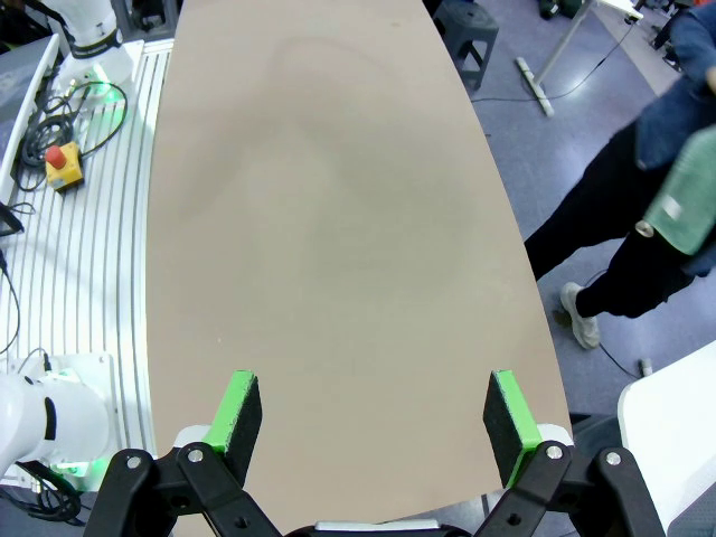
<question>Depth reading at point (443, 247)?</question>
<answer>0.622 m.</answer>
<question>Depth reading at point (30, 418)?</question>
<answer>0.357 m.</answer>
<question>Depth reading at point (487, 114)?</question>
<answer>1.991 m.</answer>
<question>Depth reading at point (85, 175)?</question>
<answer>0.713 m.</answer>
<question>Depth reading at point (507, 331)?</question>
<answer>0.592 m.</answer>
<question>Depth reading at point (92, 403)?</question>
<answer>0.539 m.</answer>
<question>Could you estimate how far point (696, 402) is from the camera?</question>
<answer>0.611 m.</answer>
